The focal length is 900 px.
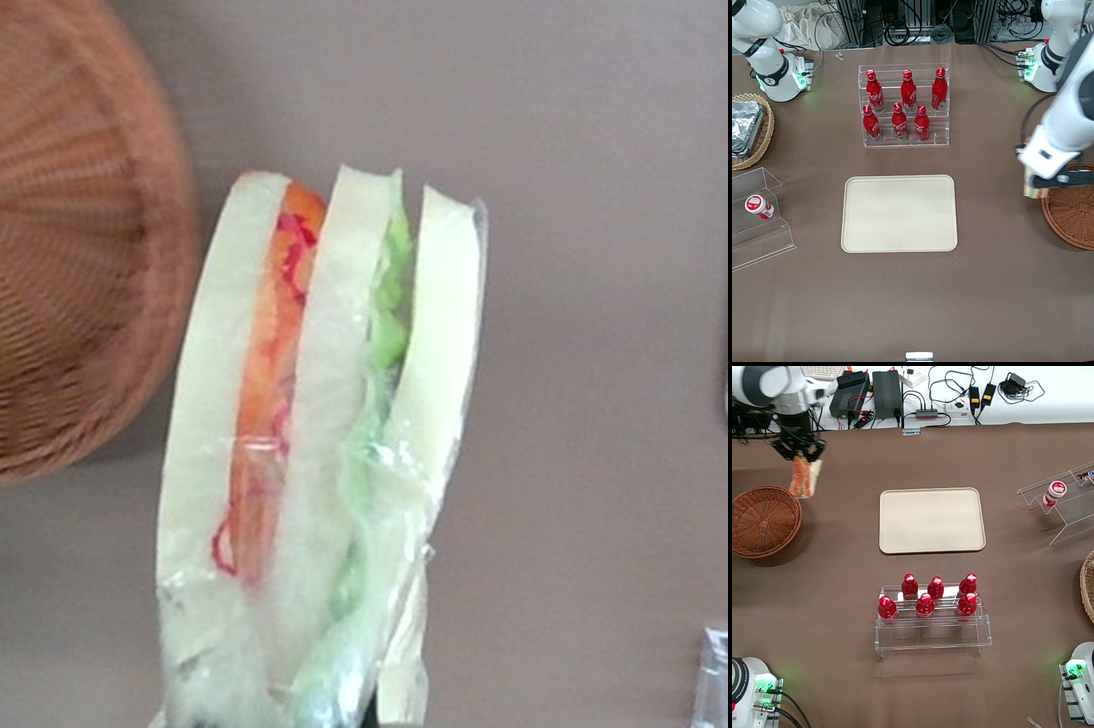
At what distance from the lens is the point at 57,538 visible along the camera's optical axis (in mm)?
572

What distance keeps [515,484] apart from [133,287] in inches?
9.35

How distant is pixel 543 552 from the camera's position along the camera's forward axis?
0.529 m

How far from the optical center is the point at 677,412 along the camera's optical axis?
48.8cm

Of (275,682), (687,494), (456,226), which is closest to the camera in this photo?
(275,682)

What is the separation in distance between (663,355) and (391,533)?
390 millimetres

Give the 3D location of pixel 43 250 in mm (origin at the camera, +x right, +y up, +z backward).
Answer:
(-169, 60, -488)

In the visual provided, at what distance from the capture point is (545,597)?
0.539m

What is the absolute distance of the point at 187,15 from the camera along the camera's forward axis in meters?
0.453

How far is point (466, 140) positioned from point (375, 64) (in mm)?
59

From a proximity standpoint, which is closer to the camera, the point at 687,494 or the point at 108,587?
the point at 687,494

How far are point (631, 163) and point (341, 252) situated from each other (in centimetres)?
35.0

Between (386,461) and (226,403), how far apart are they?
0.024 metres

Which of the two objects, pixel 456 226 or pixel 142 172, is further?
pixel 142 172

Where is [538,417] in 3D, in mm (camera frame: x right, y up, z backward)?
(98, -30, -500)

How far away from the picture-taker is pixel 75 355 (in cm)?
50.3

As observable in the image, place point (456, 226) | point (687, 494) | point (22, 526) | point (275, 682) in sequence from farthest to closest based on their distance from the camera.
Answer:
point (22, 526) > point (687, 494) > point (456, 226) > point (275, 682)

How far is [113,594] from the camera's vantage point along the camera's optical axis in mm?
580

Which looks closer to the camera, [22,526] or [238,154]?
[238,154]

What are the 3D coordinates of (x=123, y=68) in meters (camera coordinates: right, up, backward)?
(-0.105, 0.130, -0.407)

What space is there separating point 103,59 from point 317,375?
32.9cm

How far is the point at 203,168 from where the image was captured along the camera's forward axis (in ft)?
1.568

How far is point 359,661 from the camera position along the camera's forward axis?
4.60 inches
